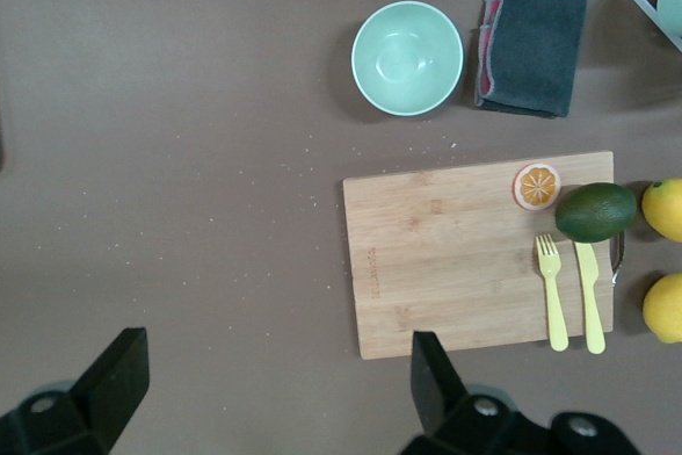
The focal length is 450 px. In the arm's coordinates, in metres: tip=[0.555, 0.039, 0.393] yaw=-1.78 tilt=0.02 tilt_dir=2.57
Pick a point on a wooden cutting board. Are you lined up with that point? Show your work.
Wooden cutting board: at (443, 254)
Going straight down, the gripper lands at: (304, 182)
Error right in the image ≈ 0.172 m
Error up in the image ≈ -0.091 m
Image right, in the arm's axes = (cos(yaw), sin(yaw)) = (cos(-1.78), sin(-1.78)) = (-0.208, -0.978)
Image up, in the arm's axes = (-sin(yaw), cos(yaw)) = (0.978, -0.208)
Move = error right · image right + error up · image up = 0.172 · (-0.208, -0.978) + (-0.091) · (0.978, -0.208) = (-0.125, -0.149) m
New position = tip + move = (0.555, 0.039) + (-0.125, -0.149) = (0.430, -0.110) m
Distance to move = √((-0.125)² + (-0.149)²) = 0.194 m
Lined up (within 0.02 m)? 0.194 ≥ 0.02, so no
